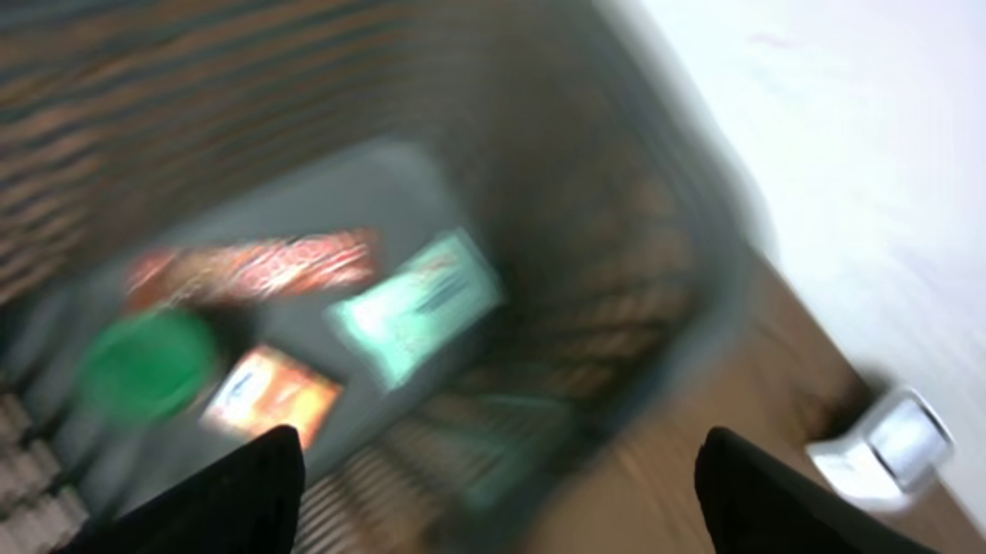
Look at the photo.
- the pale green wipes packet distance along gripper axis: 0.33 m
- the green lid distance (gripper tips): 0.38 m
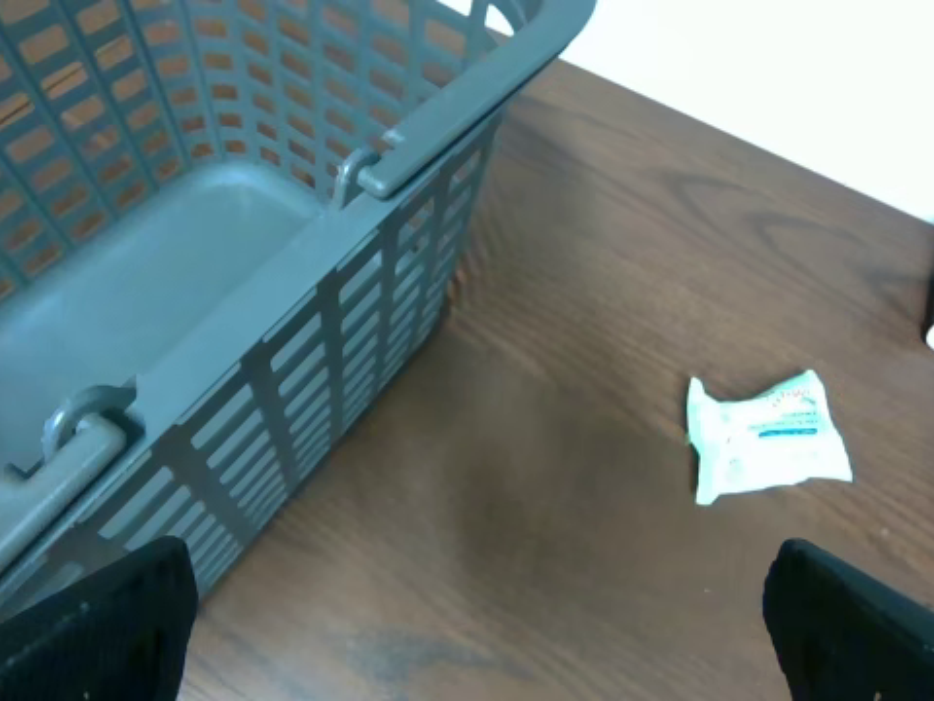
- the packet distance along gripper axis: 0.29 m
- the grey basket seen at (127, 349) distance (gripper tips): 0.41 m
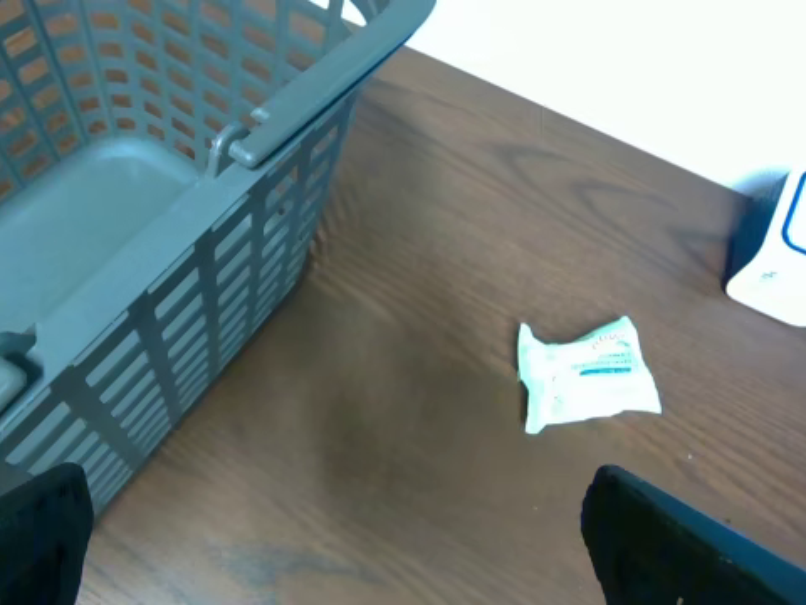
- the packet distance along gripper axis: 0.29 m
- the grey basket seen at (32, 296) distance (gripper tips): 0.41 m
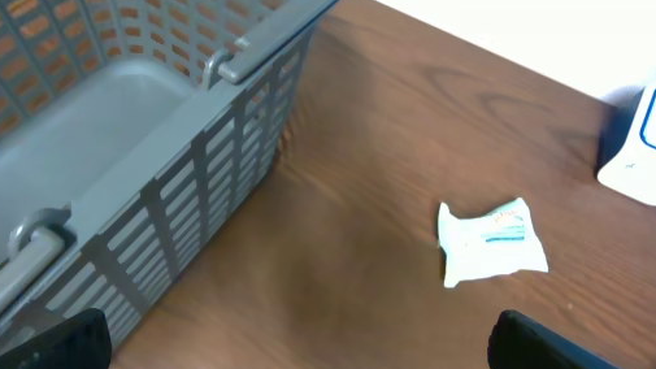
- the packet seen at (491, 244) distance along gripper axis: 0.29 m
